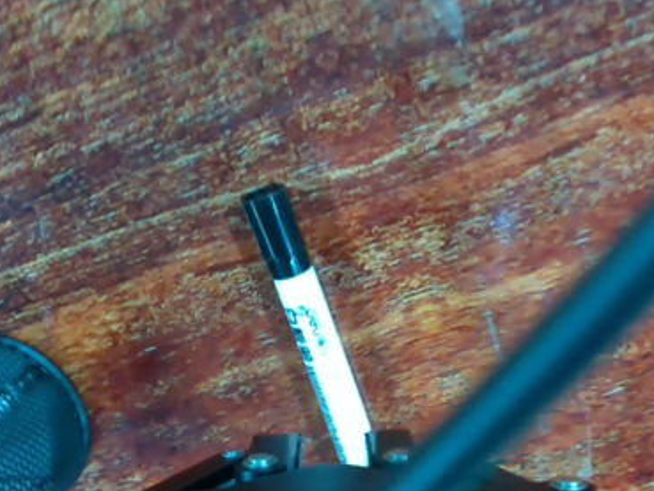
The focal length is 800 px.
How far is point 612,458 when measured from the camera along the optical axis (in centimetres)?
31.0

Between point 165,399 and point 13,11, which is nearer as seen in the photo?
point 13,11

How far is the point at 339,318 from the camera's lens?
11.83 inches

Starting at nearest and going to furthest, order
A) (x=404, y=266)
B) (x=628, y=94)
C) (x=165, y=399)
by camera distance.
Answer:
(x=628, y=94)
(x=404, y=266)
(x=165, y=399)

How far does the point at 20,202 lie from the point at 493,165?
171mm

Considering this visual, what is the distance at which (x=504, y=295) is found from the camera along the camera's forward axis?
29.2cm

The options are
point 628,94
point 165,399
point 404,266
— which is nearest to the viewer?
point 628,94

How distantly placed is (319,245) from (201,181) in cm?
4.8

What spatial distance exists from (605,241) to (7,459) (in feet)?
0.76

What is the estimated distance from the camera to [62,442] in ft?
1.02

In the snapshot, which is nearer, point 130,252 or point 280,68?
point 280,68

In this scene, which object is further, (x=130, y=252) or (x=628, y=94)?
(x=130, y=252)

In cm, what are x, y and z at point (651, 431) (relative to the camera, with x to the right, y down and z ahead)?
(12.4, 7.1, 30.5)

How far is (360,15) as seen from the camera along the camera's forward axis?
26.3 centimetres

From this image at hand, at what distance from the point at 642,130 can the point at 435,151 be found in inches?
2.73

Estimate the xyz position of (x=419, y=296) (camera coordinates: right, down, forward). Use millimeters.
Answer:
(34, 19, 295)

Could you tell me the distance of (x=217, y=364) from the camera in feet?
1.02

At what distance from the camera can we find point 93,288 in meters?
0.30

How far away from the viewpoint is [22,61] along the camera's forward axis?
0.28 metres

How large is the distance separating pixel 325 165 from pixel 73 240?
0.10 meters

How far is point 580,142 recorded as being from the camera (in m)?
0.27

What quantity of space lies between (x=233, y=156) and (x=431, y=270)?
8.2cm

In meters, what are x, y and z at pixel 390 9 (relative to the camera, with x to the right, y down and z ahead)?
(0.021, -0.077, 0.261)
